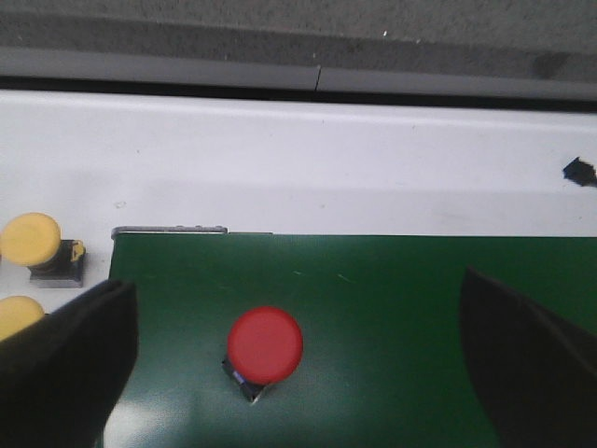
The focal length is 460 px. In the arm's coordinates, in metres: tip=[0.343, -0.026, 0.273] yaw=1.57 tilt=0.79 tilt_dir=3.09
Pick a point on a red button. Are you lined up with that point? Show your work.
Red button: pixel (266, 348)
Where the gripper would land if lowered vertically: (277, 374)
Gap right in the image: about -0.006 m
Gap up in the image: about 0.011 m
Image right, in the arm's axes = (cos(yaw), sin(yaw)) = (cos(1.57), sin(1.57)) = (0.001, 1.000)
Image up, in the arm's axes = (-sin(yaw), cos(yaw)) = (-1.000, 0.001)
Move = gap right * image right + gap up * image up = -0.006 * (0.001, 1.000) + 0.011 * (-1.000, 0.001) = (-0.011, -0.006) m
Goal = tip + move = (0.343, -0.026) + (-0.011, -0.006) = (0.332, -0.032) m
Distance to move = sqrt((-0.011)^2 + (-0.006)^2) = 0.013 m
Lined up (within 0.02 m)? 0.013 < 0.02, so yes
